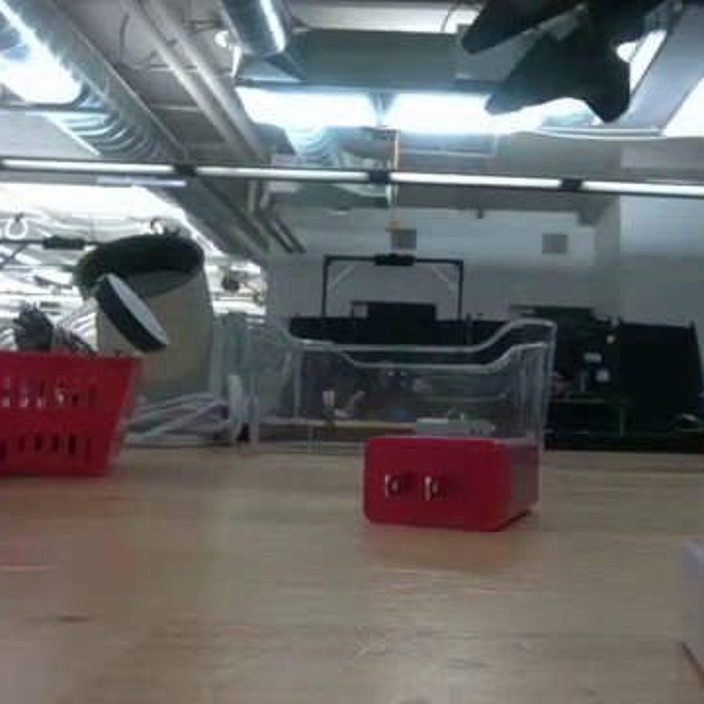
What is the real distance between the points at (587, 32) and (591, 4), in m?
0.020
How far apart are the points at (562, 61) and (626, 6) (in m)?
0.059
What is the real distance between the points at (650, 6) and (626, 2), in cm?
1.7
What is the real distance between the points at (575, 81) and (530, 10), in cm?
8.6
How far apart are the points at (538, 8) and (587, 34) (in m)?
0.079
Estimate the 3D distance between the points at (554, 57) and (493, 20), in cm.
8.8
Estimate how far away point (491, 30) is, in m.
0.359
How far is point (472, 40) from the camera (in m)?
0.364
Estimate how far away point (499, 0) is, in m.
0.358
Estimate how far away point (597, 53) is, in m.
0.433
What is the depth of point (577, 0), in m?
0.347
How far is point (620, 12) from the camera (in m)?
0.399
